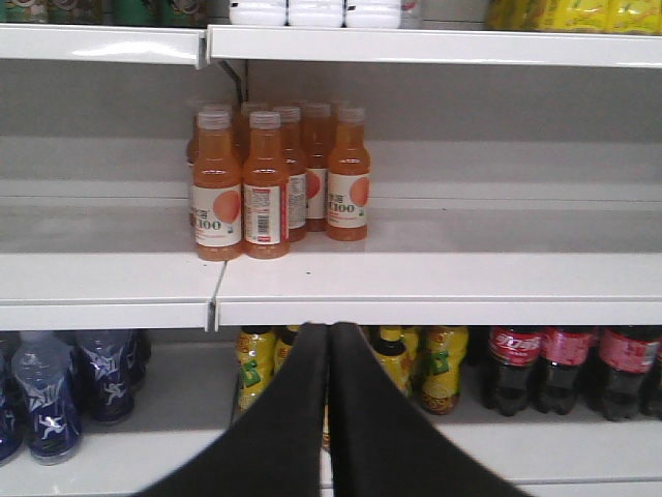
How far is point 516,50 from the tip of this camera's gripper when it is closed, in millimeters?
470

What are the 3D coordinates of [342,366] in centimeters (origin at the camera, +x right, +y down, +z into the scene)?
(0.3, 2.5, 9.5)

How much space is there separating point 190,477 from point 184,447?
800 millimetres

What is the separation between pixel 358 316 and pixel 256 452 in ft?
1.81

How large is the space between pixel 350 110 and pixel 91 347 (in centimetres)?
51.0

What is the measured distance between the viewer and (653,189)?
3.091 feet

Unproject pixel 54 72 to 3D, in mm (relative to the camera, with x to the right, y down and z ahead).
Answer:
(-432, -252, 815)

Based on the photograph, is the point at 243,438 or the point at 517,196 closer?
the point at 243,438

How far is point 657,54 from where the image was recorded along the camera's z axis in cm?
51.8

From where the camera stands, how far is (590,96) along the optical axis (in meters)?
0.88

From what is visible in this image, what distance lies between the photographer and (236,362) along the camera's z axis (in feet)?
3.19

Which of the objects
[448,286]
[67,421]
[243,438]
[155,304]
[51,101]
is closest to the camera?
[243,438]

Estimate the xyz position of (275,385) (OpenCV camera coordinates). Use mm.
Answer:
(-9, 26, 88)

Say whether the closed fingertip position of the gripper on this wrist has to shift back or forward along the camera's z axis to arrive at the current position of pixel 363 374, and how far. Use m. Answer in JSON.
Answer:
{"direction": "back", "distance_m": 0.029}

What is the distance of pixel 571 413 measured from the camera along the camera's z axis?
867mm

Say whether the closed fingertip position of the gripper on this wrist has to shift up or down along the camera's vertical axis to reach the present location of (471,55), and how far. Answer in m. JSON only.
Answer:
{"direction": "up", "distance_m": 0.202}

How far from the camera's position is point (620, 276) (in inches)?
27.20

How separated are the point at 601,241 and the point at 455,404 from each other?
0.35m

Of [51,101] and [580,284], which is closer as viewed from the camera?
[580,284]

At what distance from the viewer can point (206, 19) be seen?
2.470ft

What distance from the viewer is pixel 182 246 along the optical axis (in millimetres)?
737

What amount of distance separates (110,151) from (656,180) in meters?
0.97

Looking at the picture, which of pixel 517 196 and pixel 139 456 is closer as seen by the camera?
pixel 139 456

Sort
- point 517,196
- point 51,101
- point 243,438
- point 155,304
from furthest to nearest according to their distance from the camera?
point 517,196
point 51,101
point 155,304
point 243,438

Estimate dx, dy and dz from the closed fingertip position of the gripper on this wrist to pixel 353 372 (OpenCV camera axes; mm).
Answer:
(4, -5, -28)

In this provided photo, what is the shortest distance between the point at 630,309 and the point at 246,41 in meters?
0.55

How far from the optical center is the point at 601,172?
927mm
